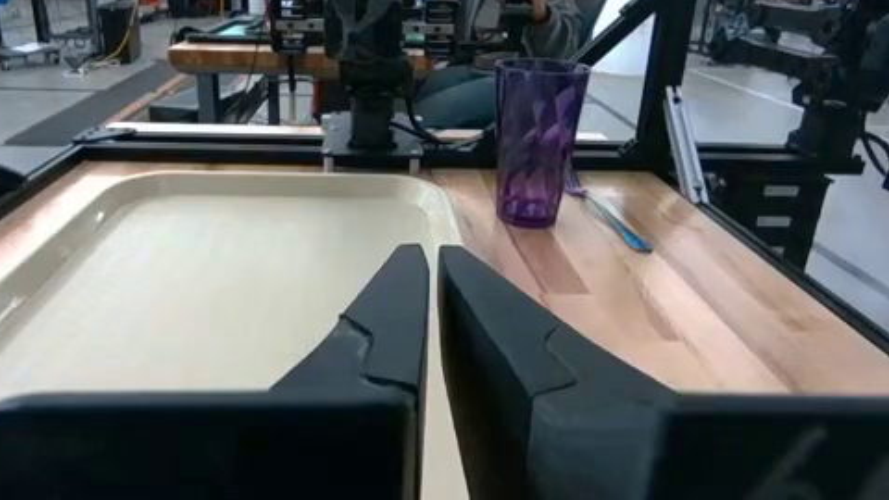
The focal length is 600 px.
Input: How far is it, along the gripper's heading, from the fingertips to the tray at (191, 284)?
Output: 0.319m forward.
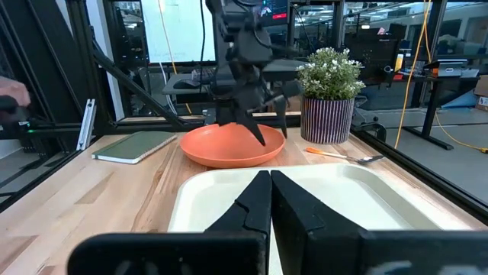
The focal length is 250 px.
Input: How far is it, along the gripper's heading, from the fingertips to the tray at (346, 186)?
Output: 0.316m forward.
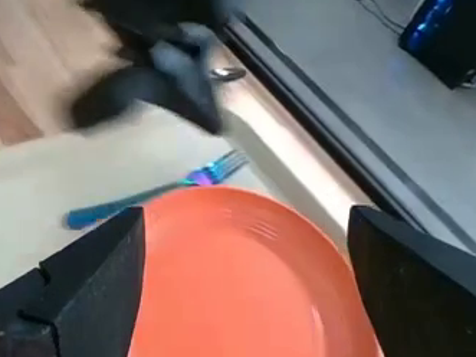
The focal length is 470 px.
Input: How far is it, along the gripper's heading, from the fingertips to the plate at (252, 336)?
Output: 0.239m forward.
